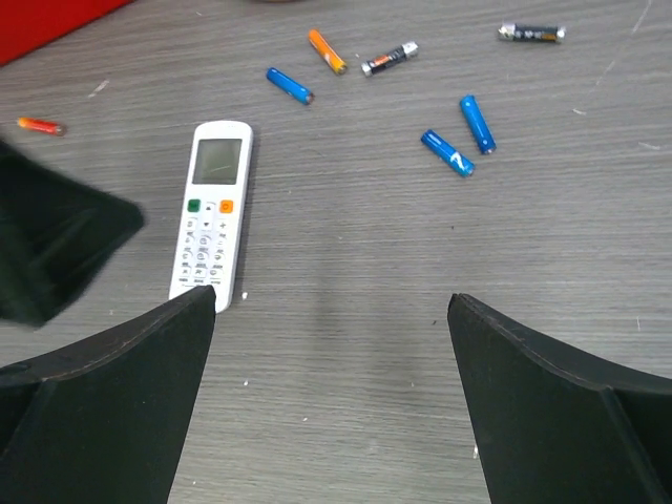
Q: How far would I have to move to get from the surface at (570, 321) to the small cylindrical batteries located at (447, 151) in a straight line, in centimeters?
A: Estimated: 13.4 centimeters.
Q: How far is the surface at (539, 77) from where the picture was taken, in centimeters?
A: Maybe 28.5 centimeters.
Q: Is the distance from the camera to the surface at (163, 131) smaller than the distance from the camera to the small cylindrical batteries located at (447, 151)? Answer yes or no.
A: No
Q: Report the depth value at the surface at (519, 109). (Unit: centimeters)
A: Somewhere near 28.4 centimeters.
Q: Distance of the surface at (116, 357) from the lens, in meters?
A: Approximately 0.085 meters.
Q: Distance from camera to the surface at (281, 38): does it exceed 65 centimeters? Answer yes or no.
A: No
